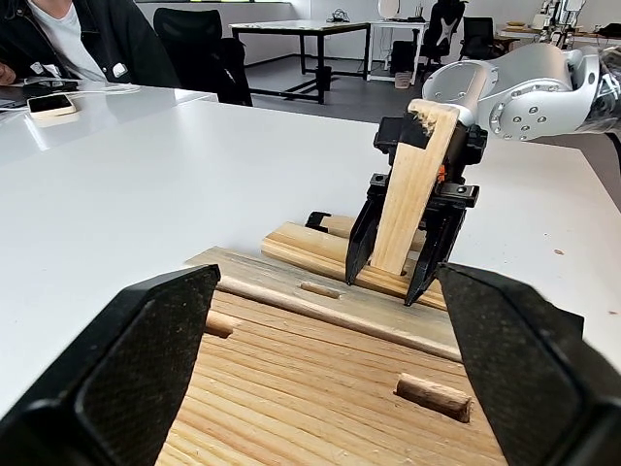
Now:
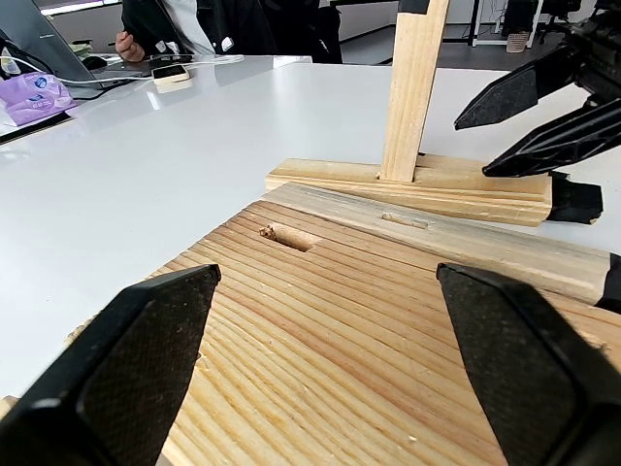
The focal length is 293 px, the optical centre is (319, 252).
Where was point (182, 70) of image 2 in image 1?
[66, 101]
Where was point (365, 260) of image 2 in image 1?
[284, 341]
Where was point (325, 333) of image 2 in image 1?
[252, 431]
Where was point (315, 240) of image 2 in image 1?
[235, 322]
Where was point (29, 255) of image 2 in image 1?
out of view
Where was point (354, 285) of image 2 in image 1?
[276, 371]
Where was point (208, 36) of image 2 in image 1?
[96, 60]
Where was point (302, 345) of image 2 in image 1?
[230, 450]
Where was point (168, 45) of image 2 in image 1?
[46, 67]
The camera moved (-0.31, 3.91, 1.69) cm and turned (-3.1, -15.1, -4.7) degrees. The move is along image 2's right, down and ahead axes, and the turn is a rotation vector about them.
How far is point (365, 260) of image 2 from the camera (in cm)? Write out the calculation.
Same point in image 1: (284, 341)
Lens distortion: small
Corrected for the turn = (284, 341) rotated by (3.1, 15.1, 4.7) degrees = (355, 324)
Shift in y = 324 − 260 = 64 px
Pixels from centre = 324 − 252 = 72 px
Depth = (focal length × move down − pixels from centre × move ahead) ÷ shift = (293 × 3.91 − 72 × 1.69) ÷ 64 = (1145.63 − 121.68) ÷ 64 = 1023.95 ÷ 64 = 16.0 cm
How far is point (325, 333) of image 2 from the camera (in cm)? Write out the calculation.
Same point in image 1: (252, 431)
Lens distortion: small
Corrected for the turn = (252, 431) rotated by (3.1, 15.1, 4.7) degrees = (318, 402)
Shift in y = 402 − 333 = 69 px
Pixels from centre = 402 − 252 = 150 px
Depth = (focal length × move down − pixels from centre × move ahead) ÷ shift = (293 × 3.91 − 150 × 1.69) ÷ 69 = (1145.63 − 253.5) ÷ 69 = 892.13 ÷ 69 = 12.9 cm
